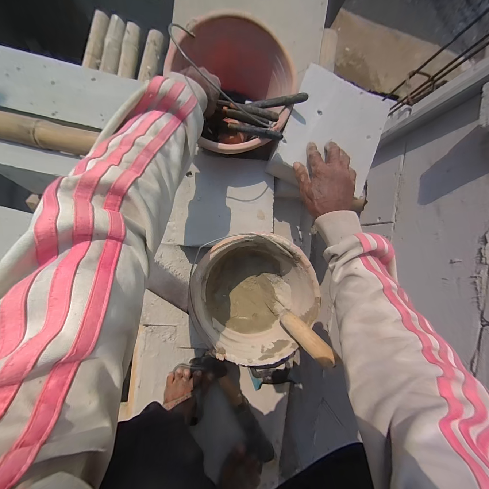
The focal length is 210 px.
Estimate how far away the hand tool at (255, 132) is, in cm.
41.2
